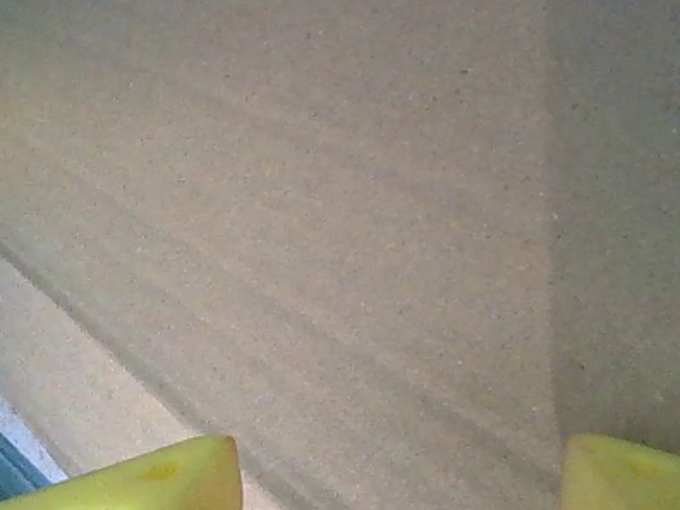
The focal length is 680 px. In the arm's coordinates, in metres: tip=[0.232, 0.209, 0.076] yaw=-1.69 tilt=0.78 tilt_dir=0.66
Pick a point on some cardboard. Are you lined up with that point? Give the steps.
Cardboard: pixel (397, 145)
Going straight down, the gripper lands at: (480, 434)
Gap right in the image ≈ -0.013 m
Gap up in the image ≈ 0.050 m
Image right, in the arm's axes = (cos(yaw), sin(yaw)) = (cos(-1.69), sin(-1.69)) = (-0.119, -0.993)
Image up, in the arm's axes = (-sin(yaw), cos(yaw)) = (0.993, -0.119)
Move = gap right × image right + gap up × image up = -0.013 × (-0.119, -0.993) + 0.050 × (0.993, -0.119) = (0.051, 0.007) m
Target = tip + move = (0.232, 0.209) + (0.051, 0.007) = (0.283, 0.216) m
Distance to move = √(0.051² + 0.007²) = 0.051 m
Lined up (within 0.02 m)? 0.051 ≥ 0.02, so no
